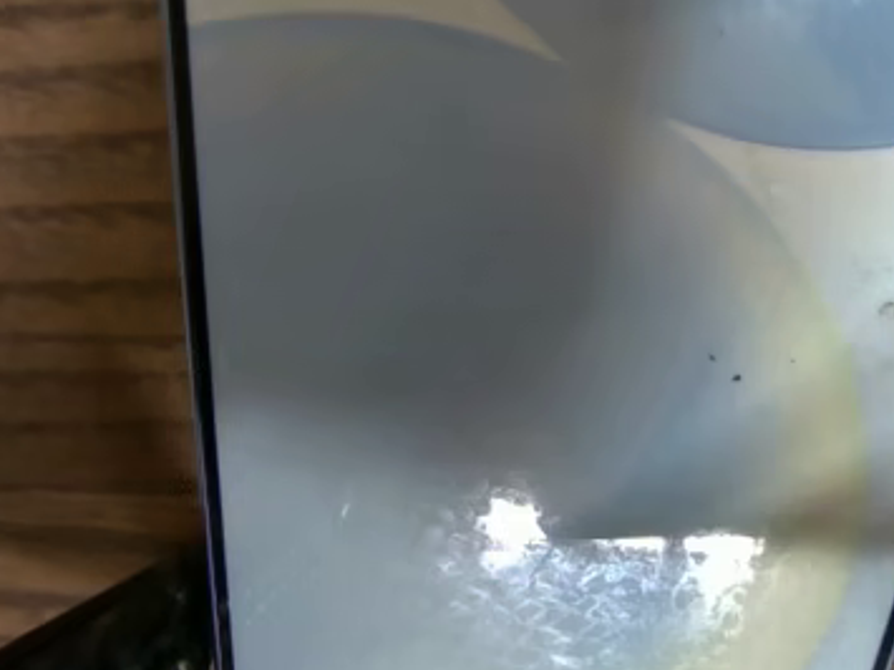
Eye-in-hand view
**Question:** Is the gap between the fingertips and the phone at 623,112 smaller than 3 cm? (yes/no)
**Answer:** no

